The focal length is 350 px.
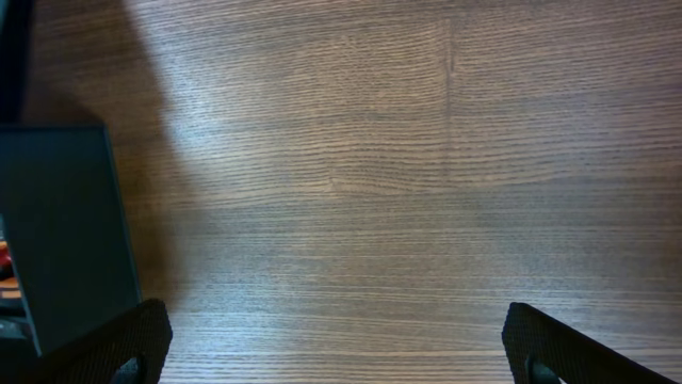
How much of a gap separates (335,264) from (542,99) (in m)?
0.167

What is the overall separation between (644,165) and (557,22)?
99 mm

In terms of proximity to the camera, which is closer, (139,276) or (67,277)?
(67,277)

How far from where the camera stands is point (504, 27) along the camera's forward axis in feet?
0.648

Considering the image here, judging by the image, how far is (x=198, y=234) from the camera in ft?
0.829

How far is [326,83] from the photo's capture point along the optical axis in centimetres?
21.8

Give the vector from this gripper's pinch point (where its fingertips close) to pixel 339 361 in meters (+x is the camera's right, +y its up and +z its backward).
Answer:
(0.001, -0.094, -0.166)

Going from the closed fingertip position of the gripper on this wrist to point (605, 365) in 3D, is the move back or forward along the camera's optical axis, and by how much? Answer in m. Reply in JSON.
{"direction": "back", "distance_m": 0.033}

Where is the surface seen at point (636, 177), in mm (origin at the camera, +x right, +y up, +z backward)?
(180, 8, -206)

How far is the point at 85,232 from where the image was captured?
22.4 centimetres

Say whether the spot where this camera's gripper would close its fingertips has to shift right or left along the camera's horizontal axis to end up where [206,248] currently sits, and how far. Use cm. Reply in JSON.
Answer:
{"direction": "left", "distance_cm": 9.7}

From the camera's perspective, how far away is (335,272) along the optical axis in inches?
9.66

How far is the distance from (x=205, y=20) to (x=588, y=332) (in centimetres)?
32.6

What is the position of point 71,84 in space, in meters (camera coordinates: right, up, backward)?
(-0.187, 0.075, -0.240)

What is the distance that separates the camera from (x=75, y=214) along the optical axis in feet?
0.712

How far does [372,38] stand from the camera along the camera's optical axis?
208 mm

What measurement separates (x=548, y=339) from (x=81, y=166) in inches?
10.36

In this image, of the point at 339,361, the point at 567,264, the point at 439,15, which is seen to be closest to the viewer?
the point at 439,15

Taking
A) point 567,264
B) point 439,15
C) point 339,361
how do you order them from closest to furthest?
point 439,15, point 567,264, point 339,361

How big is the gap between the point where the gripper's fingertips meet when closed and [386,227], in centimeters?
14.3

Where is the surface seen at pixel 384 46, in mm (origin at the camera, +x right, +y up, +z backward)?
(28, 87, -208)

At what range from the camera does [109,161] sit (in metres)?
0.244

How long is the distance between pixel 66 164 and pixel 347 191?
17.7cm

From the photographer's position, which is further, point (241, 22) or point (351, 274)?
point (351, 274)

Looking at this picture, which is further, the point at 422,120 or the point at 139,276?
the point at 139,276

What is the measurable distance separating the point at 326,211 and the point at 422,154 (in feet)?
0.242

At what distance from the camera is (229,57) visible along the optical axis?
222 millimetres
